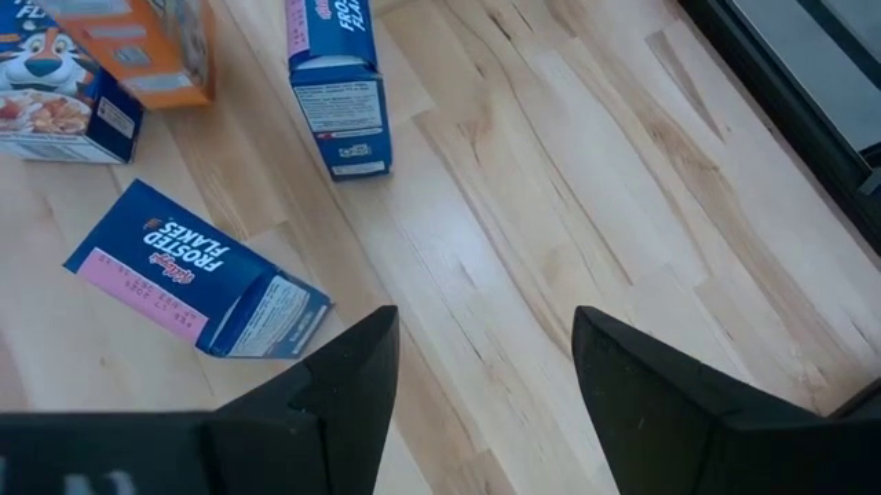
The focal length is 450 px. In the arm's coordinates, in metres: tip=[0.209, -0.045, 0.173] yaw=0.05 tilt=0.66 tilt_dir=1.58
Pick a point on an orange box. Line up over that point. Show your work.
Orange box: at (145, 36)
Where the gripper would land: (455, 363)
Gap right in the image ≈ -0.169 m
Gap up in the image ≈ 0.164 m
Image right, in the arm's axes = (cos(yaw), sin(yaw)) = (cos(0.05), sin(0.05)) = (0.999, 0.050)
Image up, in the arm's axes = (-sin(yaw), cos(yaw)) = (-0.050, 0.999)
Move = gap right · image right + gap up · image up = -0.169 · (0.999, 0.050) + 0.164 · (-0.050, 0.999) = (-0.177, 0.155) m
Target = tip + move = (0.209, -0.045) + (-0.177, 0.155) = (0.032, 0.110) m
Distance to move = √((-0.177)² + 0.155²) = 0.235 m
Lined up before the move (within 0.02 m)? 0.235 ≥ 0.02, so no
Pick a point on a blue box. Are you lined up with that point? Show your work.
Blue box: at (72, 116)
Where the gripper would land: (455, 363)
Gap right in the image ≈ -0.228 m
Gap up in the image ≈ 0.137 m
Image right, in the arm's axes = (cos(yaw), sin(yaw)) = (cos(0.05), sin(0.05)) = (0.999, 0.050)
Image up, in the arm's axes = (-sin(yaw), cos(yaw)) = (-0.050, 0.999)
Move = gap right · image right + gap up · image up = -0.228 · (0.999, 0.050) + 0.137 · (-0.050, 0.999) = (-0.235, 0.125) m
Target = tip + move = (0.209, -0.045) + (-0.235, 0.125) = (-0.026, 0.080) m
Distance to move = √((-0.235)² + 0.125²) = 0.266 m
Lined up (within 0.02 m)? 0.266 ≥ 0.02, so no
